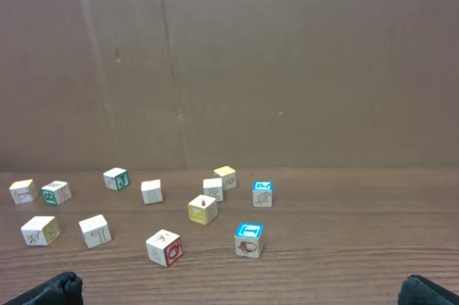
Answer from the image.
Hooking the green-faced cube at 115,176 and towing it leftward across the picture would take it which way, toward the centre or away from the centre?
Away from the centre.

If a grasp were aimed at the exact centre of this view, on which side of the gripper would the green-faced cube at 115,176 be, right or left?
Left.

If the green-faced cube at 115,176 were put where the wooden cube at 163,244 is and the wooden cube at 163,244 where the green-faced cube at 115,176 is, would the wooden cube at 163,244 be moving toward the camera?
No.

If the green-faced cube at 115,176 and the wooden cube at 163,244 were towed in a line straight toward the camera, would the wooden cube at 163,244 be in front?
Yes.

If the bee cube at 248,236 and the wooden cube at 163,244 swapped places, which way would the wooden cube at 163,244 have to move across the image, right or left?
Right.

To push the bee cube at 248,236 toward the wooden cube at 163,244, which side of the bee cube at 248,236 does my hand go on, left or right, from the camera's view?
Right.

